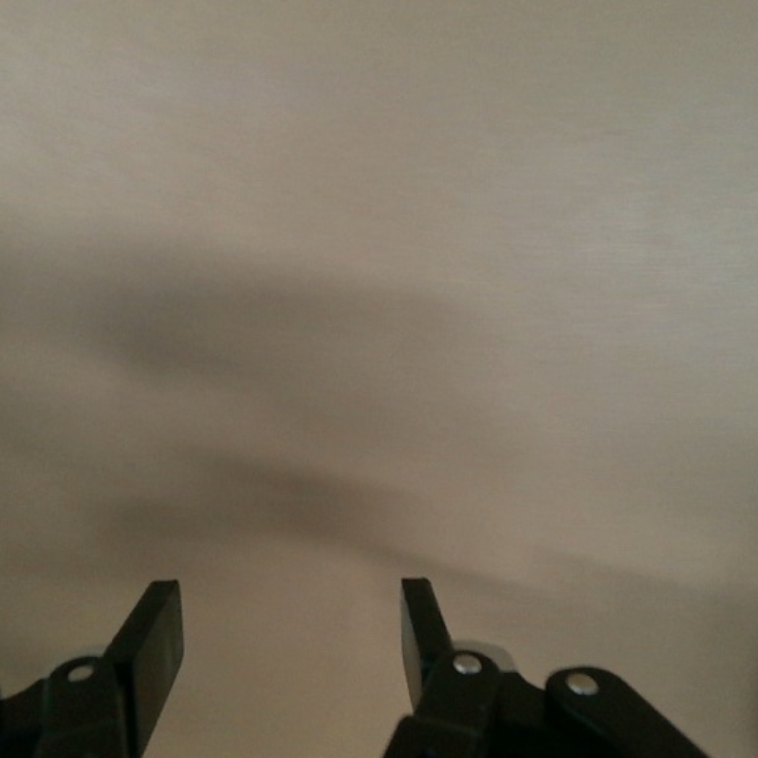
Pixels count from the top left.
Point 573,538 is 0.0 in above the tabletop.
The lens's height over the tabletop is 8.4 in.
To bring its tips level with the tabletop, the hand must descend 2.6 in.
